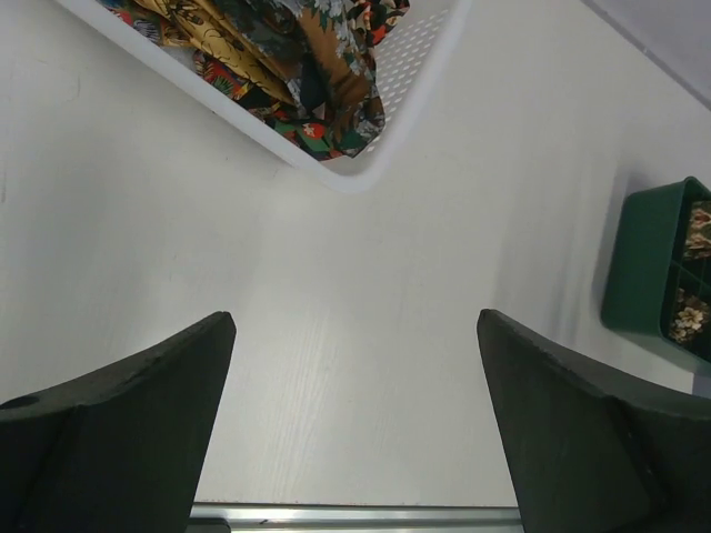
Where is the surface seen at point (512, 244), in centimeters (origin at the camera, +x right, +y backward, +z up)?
(18.9, -53.9, 3.1)

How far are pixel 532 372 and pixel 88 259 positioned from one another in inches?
13.36

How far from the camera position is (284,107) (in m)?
0.363

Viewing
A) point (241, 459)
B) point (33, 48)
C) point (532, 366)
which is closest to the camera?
point (532, 366)

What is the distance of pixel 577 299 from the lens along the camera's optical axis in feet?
1.928

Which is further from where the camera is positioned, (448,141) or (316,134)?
(448,141)

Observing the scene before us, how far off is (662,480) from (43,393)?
10.1cm

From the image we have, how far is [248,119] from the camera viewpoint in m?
0.288

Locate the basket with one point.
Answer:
(334, 172)

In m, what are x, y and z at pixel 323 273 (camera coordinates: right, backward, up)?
(-0.037, -0.421, -0.004)

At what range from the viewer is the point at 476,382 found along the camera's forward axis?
50.8 cm

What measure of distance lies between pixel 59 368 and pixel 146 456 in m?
0.297

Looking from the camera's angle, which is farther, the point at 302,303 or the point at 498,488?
the point at 498,488

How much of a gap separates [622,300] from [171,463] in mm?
660

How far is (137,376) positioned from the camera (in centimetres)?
8.9

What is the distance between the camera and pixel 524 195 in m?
0.554

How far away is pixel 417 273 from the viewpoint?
18.58 inches

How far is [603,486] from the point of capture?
0.075 metres

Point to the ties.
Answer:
[300,67]
